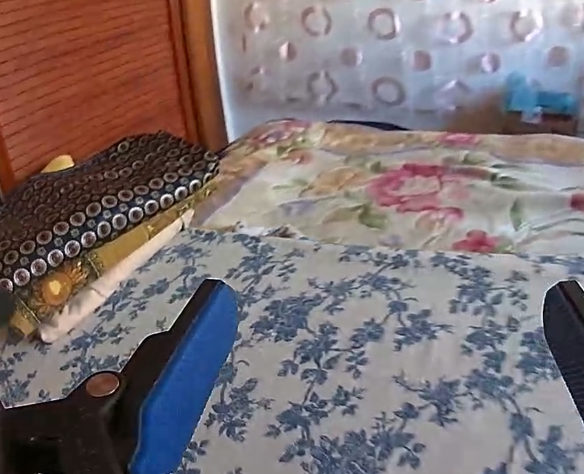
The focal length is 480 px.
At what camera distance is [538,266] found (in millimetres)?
382

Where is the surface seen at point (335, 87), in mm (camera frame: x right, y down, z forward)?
(193, -695, 2192)

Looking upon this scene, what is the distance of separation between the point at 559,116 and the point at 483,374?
68.31 inches

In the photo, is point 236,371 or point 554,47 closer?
point 236,371

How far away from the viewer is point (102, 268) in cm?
45.1

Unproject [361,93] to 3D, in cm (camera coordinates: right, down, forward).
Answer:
(31.0, -65.7, 215.3)

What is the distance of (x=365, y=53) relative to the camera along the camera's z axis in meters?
2.051

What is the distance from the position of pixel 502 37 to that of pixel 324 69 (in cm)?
83.3

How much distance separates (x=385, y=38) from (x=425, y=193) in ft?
3.780

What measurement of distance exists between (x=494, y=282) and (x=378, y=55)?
6.137ft

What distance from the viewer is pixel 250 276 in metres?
0.431

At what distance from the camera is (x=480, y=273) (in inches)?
15.20

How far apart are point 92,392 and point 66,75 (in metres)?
1.093

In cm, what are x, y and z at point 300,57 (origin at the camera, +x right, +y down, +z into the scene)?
(2.3, -83.8, 219.3)

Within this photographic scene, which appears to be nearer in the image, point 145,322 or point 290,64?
point 145,322

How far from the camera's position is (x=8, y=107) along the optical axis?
0.853 meters

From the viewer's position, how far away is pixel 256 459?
0.870 feet

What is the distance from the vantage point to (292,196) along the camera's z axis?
1168 millimetres

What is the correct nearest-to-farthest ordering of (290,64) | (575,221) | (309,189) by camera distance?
1. (575,221)
2. (309,189)
3. (290,64)

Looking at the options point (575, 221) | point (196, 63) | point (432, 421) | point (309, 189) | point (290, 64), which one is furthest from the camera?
point (290, 64)

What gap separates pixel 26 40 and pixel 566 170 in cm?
133.2

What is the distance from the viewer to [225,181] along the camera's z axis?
1.220 m
